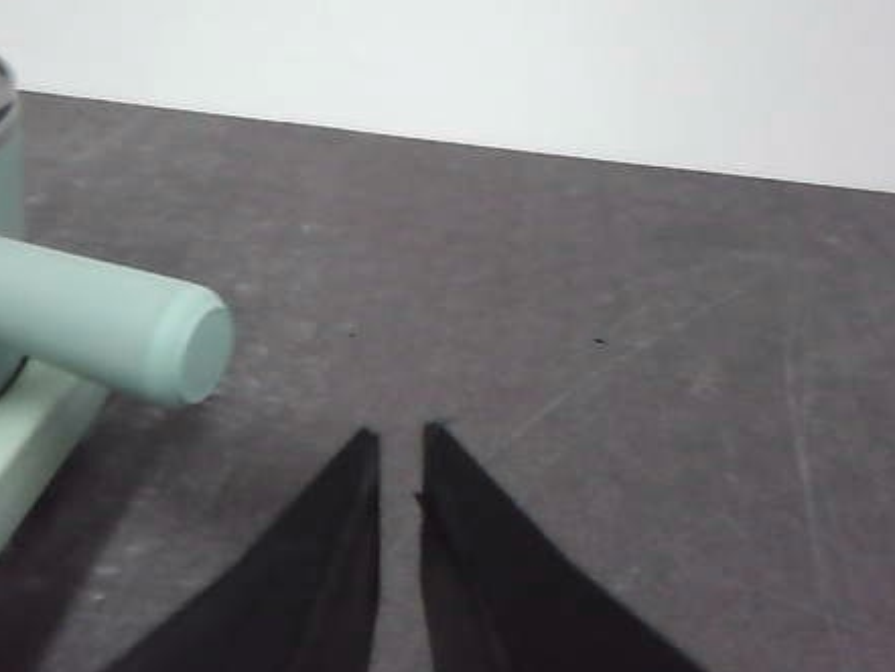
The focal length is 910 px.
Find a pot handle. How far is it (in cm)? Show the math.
Location: (149, 333)
Opposite edges: (52, 362), (86, 258)
Apparent span = sqrt((86 - 52)^2 + (362 - 258)^2) = 109 px
True span ≈ 2.8 cm
Depth = focal length * true span / apparent span = 910 * 2.8 / 109 = 23.4 cm
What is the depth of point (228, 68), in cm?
74.7
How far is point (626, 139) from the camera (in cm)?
73.9
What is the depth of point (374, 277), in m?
0.514
